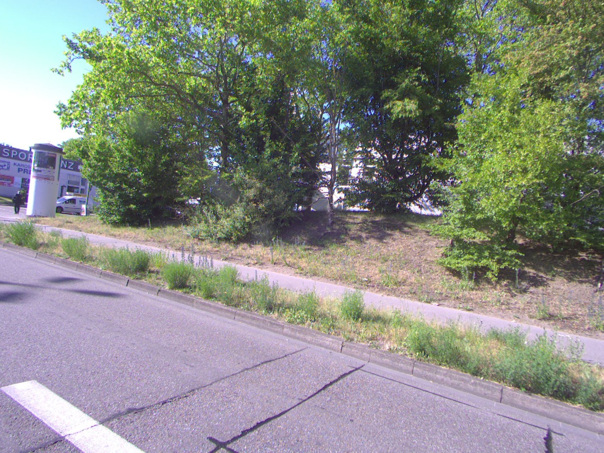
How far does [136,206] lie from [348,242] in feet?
33.6

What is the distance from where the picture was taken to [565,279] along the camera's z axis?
30.5ft

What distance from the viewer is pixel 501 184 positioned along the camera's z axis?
28.5ft

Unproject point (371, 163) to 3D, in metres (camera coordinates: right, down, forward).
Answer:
(2.67, -2.32, 14.35)

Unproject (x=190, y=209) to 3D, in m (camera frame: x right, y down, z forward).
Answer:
(-4.72, -0.68, 15.82)

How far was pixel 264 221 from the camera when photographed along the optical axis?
1406 centimetres

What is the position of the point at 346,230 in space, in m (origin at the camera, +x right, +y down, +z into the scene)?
(1.66, 0.13, 13.91)

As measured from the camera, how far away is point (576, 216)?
9012 mm

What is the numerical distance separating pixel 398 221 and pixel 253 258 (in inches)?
233

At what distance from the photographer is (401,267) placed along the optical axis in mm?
10850

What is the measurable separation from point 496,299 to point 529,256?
2.68m

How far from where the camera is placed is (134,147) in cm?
1645

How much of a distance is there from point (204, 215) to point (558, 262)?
1205cm

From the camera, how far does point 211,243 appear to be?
14175 millimetres

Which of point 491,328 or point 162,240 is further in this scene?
point 162,240

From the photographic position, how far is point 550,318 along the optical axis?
303 inches

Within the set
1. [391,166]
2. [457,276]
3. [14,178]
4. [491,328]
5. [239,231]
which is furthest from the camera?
[14,178]

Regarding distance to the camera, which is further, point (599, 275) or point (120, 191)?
point (120, 191)

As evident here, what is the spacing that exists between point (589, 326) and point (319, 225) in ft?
29.8

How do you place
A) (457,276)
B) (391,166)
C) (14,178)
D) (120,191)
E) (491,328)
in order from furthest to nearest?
1. (14,178)
2. (120,191)
3. (391,166)
4. (457,276)
5. (491,328)

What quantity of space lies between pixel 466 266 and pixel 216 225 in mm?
8935

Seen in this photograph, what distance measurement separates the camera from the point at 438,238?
10.7m

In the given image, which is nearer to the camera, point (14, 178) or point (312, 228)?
point (312, 228)
